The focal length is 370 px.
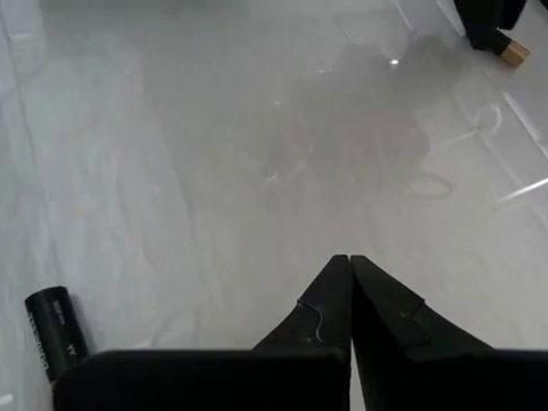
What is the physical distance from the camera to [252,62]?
0.229m

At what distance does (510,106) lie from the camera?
24.9 cm

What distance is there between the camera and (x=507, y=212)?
20.9cm

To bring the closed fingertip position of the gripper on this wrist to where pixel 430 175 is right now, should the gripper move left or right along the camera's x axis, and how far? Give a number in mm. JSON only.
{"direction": "right", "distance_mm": 72}

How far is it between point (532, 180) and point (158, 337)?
234 mm

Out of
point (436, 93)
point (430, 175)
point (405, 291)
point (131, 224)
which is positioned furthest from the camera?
point (436, 93)

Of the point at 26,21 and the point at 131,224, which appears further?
the point at 26,21

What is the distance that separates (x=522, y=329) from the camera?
0.588 ft

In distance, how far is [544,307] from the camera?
0.186 meters

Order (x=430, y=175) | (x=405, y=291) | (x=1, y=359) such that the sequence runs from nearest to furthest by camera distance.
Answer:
(x=405, y=291)
(x=1, y=359)
(x=430, y=175)

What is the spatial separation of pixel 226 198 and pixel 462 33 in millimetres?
230

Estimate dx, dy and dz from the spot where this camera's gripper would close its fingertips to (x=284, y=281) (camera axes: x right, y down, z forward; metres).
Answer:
(-0.016, 0.016, 0.066)

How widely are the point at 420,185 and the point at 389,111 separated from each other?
54mm

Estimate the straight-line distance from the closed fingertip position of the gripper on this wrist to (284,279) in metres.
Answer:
0.070

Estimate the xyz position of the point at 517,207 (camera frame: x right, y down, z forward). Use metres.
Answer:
(0.148, 0.001, 0.212)

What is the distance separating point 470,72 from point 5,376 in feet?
1.019

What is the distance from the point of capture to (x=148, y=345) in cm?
15.5

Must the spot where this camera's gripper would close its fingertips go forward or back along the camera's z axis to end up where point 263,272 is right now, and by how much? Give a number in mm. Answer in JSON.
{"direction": "forward", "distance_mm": 67}

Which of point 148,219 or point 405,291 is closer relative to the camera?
point 405,291

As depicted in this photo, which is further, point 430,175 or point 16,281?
point 430,175

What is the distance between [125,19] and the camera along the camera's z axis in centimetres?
22.7

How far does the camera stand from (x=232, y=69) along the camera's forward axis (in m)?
0.224

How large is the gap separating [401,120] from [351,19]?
89 millimetres

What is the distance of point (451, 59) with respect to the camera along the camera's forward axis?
0.259 meters

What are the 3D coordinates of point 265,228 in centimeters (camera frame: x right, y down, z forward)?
(-0.4, 1.2, 18.4)

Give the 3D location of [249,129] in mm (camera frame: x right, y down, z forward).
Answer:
(-13, -42, 207)
